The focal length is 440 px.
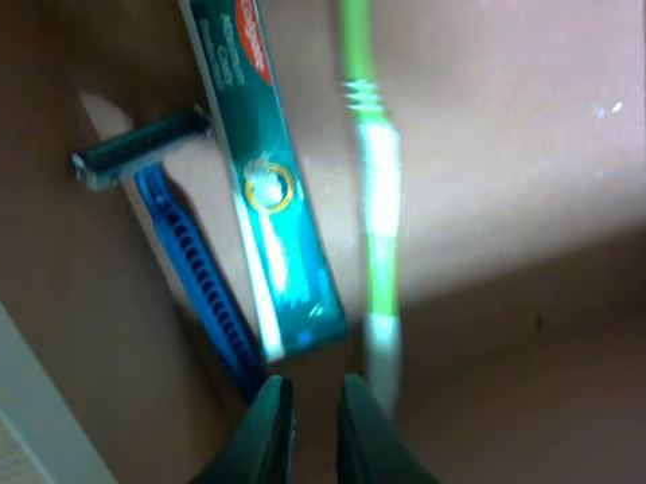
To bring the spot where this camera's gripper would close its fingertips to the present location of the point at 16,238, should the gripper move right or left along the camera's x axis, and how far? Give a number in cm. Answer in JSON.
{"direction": "left", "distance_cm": 4.7}

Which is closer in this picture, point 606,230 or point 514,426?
point 514,426

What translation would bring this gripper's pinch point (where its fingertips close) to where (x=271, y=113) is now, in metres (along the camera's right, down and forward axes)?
(-0.010, -0.071, 0.030)

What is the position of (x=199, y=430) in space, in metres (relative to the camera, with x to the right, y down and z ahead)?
(-0.038, 0.058, 0.132)

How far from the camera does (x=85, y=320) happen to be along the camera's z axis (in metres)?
0.085

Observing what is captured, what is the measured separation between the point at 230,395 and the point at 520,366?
0.120m

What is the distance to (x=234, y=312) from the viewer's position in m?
0.156

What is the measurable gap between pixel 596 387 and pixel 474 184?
0.287 feet

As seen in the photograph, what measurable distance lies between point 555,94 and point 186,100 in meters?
0.128

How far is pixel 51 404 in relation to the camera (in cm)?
6.7

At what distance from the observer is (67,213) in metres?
0.094

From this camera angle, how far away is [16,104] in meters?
0.088

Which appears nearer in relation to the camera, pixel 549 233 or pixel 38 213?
pixel 38 213

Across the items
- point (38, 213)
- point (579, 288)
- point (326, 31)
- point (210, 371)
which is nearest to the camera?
point (38, 213)

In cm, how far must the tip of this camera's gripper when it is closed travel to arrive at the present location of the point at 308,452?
9.9

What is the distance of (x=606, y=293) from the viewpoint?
0.190 metres

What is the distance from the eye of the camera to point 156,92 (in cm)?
13.5

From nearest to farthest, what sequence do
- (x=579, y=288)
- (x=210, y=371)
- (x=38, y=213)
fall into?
(x=38, y=213) < (x=210, y=371) < (x=579, y=288)

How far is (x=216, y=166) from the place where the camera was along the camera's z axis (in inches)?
5.85

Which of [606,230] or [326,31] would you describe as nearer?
[326,31]

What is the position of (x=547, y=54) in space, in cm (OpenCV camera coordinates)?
(7.7, -6.5, 15.3)

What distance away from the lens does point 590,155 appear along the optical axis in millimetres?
168

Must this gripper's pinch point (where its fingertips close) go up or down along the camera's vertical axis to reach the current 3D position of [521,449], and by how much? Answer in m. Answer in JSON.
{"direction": "down", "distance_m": 0.037}

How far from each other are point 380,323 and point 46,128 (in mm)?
131

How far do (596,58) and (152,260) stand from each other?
0.554 feet

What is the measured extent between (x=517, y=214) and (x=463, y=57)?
63 millimetres

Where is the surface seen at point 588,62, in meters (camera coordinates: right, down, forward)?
(0.093, -0.063, 0.156)
